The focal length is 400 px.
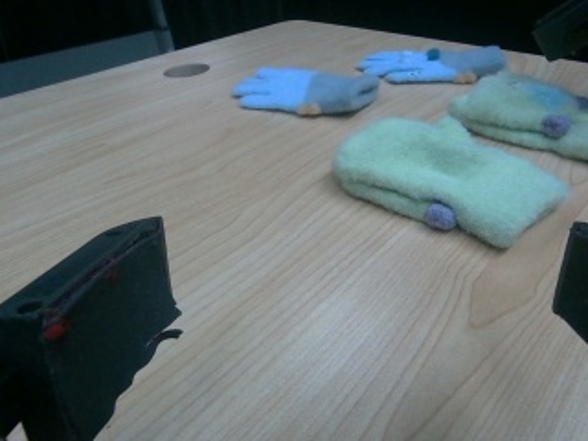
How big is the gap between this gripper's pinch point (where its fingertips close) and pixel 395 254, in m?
0.079

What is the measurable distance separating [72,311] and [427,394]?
11.1 centimetres

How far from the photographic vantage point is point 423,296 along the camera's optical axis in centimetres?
16.2

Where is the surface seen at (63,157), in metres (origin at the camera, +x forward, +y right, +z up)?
(0.295, -0.164, 0.045)

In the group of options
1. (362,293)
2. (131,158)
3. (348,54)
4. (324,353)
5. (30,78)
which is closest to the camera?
(324,353)

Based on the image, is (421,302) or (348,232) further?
(348,232)

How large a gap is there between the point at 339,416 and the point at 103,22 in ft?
6.260

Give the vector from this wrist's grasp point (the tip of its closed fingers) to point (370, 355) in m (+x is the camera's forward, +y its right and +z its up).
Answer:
(0.032, 0.009, -0.043)

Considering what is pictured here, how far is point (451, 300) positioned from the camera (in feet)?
0.523

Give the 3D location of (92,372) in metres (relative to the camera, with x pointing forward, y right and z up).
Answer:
(0.070, -0.034, -0.026)

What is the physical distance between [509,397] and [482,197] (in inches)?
3.61

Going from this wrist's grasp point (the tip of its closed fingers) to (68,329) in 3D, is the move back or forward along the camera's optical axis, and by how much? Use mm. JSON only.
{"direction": "back", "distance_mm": 47}

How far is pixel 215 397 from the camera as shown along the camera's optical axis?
0.448 feet

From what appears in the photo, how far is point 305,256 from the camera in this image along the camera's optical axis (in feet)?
0.619

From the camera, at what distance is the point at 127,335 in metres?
0.079

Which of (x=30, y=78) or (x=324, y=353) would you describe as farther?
(x=30, y=78)

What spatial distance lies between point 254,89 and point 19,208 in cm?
19.9

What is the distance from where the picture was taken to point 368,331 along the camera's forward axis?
0.496 feet

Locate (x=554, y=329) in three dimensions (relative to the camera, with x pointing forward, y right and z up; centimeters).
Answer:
(14.4, 9.9, -4.2)

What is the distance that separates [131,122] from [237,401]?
0.273 metres

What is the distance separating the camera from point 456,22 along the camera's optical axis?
0.543 meters

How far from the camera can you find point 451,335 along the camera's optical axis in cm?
14.6

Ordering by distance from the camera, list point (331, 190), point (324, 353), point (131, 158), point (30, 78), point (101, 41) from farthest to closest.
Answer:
point (101, 41)
point (30, 78)
point (131, 158)
point (331, 190)
point (324, 353)

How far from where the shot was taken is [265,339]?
0.504 ft

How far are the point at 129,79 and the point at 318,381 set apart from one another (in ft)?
1.318

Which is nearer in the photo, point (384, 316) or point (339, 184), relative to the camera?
point (384, 316)

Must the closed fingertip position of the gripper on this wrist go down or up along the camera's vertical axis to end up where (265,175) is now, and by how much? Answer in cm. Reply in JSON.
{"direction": "up", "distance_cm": 3.5}
